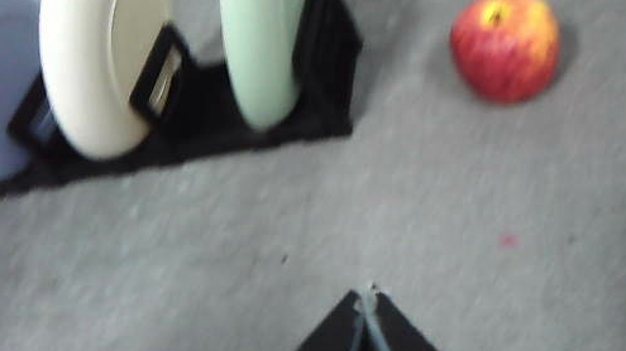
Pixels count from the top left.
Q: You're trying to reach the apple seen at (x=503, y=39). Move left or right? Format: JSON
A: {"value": "right"}
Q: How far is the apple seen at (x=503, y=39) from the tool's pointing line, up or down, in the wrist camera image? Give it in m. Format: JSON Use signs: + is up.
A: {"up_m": 0.030}
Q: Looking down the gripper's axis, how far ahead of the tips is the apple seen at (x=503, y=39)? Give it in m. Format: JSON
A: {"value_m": 0.281}
